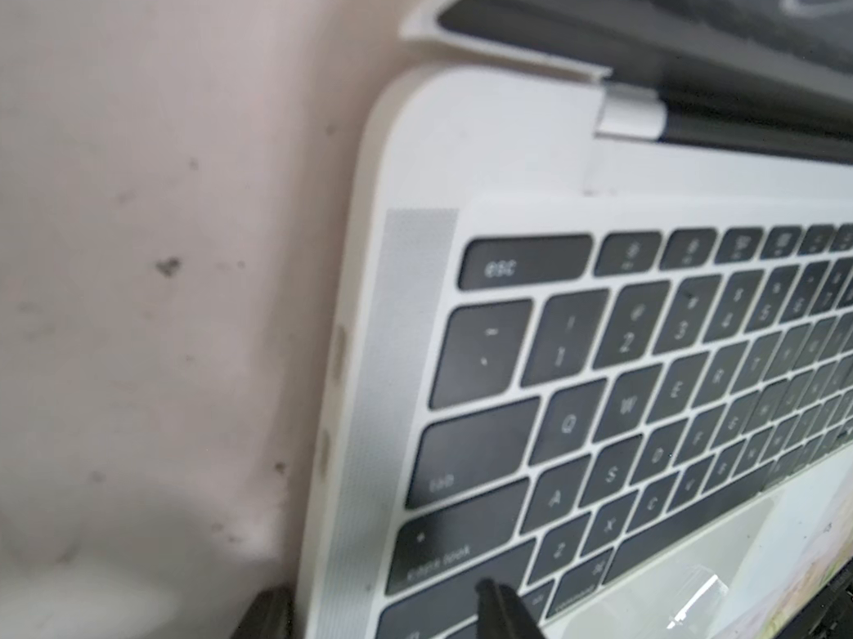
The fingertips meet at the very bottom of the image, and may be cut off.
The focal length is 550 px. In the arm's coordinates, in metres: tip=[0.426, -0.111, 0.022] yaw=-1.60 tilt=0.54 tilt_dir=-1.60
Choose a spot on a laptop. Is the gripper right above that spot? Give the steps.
Laptop: at (675, 210)
Going straight down, the gripper lands at: (384, 619)
Error right in the image ≈ 0.054 m
Error up in the image ≈ 0.061 m
Image right, in the arm's axes = (cos(yaw), sin(yaw)) = (cos(-1.60), sin(-1.60)) = (-0.029, -1.000)
Image up, in the arm's axes = (-sin(yaw), cos(yaw)) = (1.000, -0.029)
Move = error right * image right + error up * image up = 0.054 * (-0.029, -1.000) + 0.061 * (1.000, -0.029) = (0.059, -0.056) m
Target = tip + move = (0.426, -0.111) + (0.059, -0.056) = (0.485, -0.167) m
Distance to move = sqrt(0.059^2 + (-0.056)^2) = 0.081 m
Lined up (within 0.02 m)? 0.081 >= 0.02, so no
